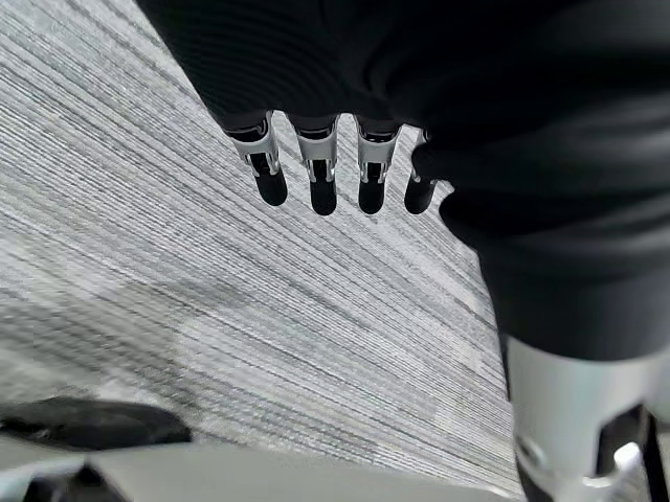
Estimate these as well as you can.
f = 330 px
the spot at (210, 104)-the spot at (460, 397) closer to camera = The spot at (210, 104).
the spot at (62, 207)-the spot at (166, 77) closer to camera = The spot at (62, 207).
the spot at (264, 177)-the spot at (118, 132) closer to camera = The spot at (264, 177).
the spot at (152, 244) range from camera = 31 cm.
